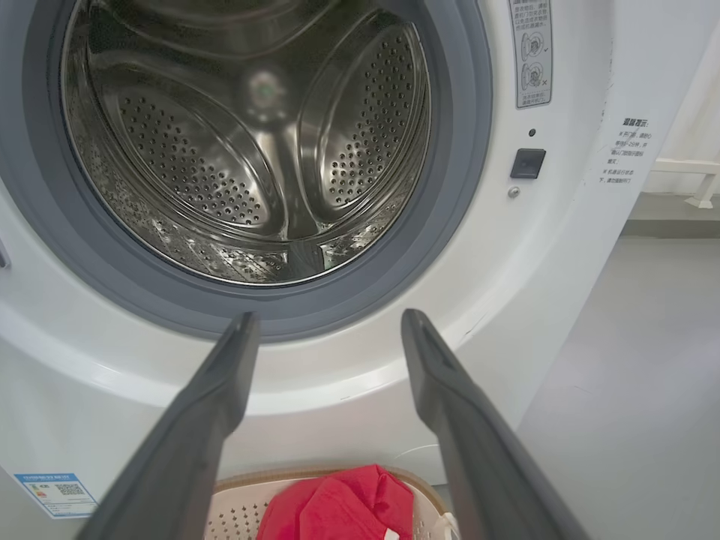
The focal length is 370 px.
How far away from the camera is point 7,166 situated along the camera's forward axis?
0.687 ft

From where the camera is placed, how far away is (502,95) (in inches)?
9.96

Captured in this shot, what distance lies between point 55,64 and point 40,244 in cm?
12.5

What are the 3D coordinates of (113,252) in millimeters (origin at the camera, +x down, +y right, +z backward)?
(-14, -201, -283)

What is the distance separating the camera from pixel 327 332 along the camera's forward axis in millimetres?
351

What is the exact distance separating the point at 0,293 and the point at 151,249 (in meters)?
0.119

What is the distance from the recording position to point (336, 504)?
35.7cm

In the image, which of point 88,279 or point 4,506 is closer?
point 88,279

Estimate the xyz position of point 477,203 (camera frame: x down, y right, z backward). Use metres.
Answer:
(-0.053, 0.093, -0.301)

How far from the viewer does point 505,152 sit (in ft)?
0.914

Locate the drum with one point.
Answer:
[240,142]

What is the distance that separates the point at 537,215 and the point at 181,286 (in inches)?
12.48

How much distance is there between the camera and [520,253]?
12.90 inches

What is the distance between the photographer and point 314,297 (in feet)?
1.166

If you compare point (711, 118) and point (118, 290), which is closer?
point (118, 290)

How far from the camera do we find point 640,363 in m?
0.797

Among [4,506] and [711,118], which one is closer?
[4,506]

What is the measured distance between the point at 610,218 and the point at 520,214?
7.0 cm
